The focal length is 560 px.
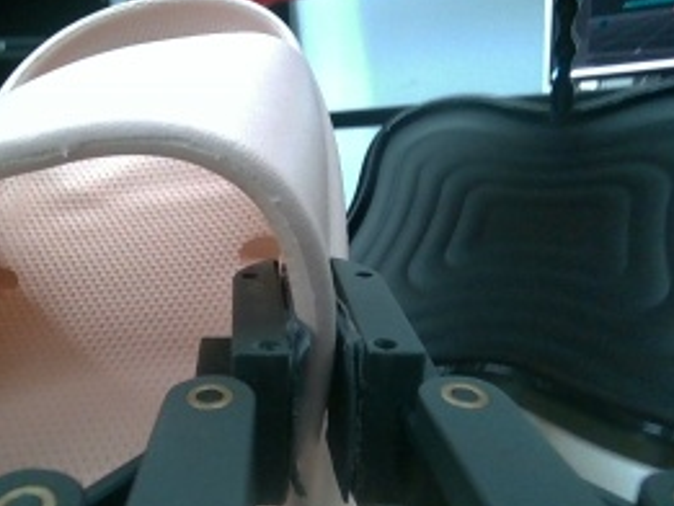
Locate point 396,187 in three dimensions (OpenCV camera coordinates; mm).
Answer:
(44, -51, 451)

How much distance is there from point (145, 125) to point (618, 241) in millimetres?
340

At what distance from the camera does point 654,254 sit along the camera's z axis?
1.142ft

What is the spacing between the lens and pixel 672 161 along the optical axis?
38.6 cm

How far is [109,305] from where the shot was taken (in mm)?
157

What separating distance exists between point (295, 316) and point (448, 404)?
30mm

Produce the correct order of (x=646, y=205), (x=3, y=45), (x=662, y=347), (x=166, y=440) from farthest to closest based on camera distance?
(x=3, y=45) > (x=646, y=205) > (x=662, y=347) > (x=166, y=440)

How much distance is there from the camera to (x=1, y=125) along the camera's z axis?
82 millimetres

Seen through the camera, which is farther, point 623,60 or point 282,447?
point 623,60

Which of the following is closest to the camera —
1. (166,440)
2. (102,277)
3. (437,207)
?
(166,440)

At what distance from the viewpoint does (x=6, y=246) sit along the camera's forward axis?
0.145 meters

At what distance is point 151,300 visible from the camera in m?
0.160

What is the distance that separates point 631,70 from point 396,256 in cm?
140.8

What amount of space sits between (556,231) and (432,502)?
13.14 inches

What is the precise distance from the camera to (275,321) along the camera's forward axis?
86 millimetres

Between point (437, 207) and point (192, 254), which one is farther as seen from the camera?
point (437, 207)

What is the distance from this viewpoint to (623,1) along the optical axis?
1507 mm

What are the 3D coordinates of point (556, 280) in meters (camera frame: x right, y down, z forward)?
(0.127, 0.016, 0.351)

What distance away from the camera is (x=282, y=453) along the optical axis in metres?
0.076

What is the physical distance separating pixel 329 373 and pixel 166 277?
89mm

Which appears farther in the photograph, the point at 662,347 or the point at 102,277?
the point at 662,347

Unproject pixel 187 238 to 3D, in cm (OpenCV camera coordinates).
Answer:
(-4.5, -0.4, 16.4)

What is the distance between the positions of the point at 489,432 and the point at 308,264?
3.8 cm
